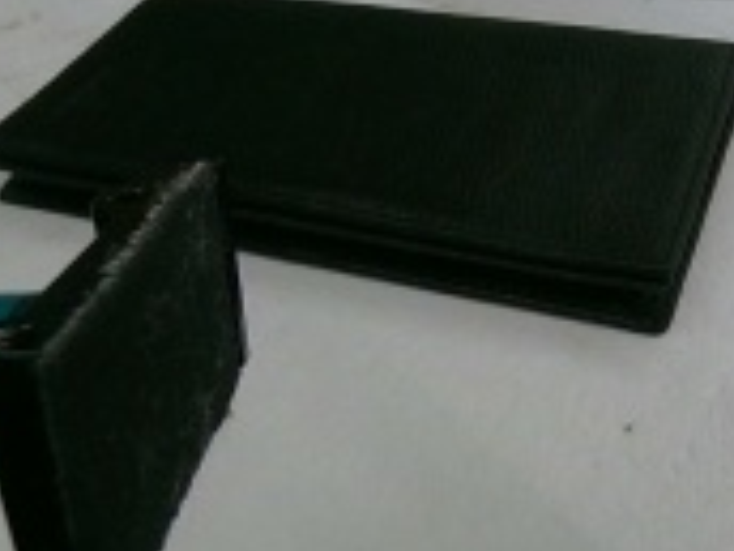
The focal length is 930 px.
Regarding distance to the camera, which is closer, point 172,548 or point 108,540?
point 108,540

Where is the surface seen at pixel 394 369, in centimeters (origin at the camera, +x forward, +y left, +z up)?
(19.7, -0.7, -2.0)

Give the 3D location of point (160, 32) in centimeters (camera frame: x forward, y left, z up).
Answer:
(28.5, 6.0, 7.2)

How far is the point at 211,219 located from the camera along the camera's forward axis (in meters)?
0.11

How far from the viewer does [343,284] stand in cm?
21.9

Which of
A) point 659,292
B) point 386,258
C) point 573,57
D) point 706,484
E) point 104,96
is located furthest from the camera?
point 104,96

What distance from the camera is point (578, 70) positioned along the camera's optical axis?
0.764 feet

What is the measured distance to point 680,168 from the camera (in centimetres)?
20.0

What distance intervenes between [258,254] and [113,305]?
14.6 centimetres

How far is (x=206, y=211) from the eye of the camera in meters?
0.11

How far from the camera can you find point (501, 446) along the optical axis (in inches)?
6.98

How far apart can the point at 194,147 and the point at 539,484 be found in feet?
0.40

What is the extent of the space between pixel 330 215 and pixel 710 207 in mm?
90

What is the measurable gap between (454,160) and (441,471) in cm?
7.6

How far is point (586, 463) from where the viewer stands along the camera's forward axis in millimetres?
171

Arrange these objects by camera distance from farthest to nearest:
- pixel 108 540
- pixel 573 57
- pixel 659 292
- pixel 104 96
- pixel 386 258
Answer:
pixel 104 96, pixel 573 57, pixel 386 258, pixel 659 292, pixel 108 540

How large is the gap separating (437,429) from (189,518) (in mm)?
49

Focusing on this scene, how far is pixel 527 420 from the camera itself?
18.0 cm

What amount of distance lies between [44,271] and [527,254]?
4.83 inches

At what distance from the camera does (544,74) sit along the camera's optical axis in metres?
0.23

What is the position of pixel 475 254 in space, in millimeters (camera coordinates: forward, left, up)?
(198, -24, 5)

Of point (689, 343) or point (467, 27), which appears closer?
point (689, 343)

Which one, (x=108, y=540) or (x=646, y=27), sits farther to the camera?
(x=646, y=27)
